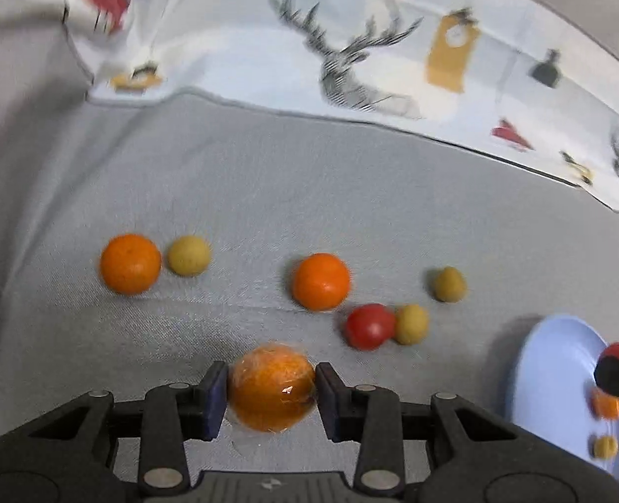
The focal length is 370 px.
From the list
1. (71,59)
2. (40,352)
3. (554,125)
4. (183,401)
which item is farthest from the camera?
(554,125)

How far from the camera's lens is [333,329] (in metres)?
0.25

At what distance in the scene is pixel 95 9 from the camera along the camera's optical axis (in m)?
0.24

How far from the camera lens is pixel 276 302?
246 mm

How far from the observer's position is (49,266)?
21.2cm

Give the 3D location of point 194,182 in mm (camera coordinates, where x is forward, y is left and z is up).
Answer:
(278, 89, 55)

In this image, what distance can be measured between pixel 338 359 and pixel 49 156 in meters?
0.28

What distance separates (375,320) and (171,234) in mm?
153

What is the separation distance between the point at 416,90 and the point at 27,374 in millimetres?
506

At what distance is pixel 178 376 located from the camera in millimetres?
202

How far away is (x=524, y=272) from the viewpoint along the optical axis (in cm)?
32.9

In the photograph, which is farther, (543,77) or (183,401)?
(543,77)

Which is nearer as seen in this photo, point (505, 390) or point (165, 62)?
point (505, 390)

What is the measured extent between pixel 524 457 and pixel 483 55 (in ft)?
1.78

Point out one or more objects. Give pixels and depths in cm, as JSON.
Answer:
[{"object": "pale yellow fruit", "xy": [188, 255], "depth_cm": 22.5}, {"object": "small yellow-green fruit", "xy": [411, 324], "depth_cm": 24.6}, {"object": "red tomato", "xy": [369, 327], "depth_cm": 23.3}, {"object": "grey cloth", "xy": [210, 188], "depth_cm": 28.0}, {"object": "plastic-wrapped orange", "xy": [272, 389], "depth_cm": 12.7}]

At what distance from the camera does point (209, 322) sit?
0.741 ft

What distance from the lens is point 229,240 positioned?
261mm

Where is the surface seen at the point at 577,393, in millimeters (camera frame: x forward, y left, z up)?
(266, -261, -126)
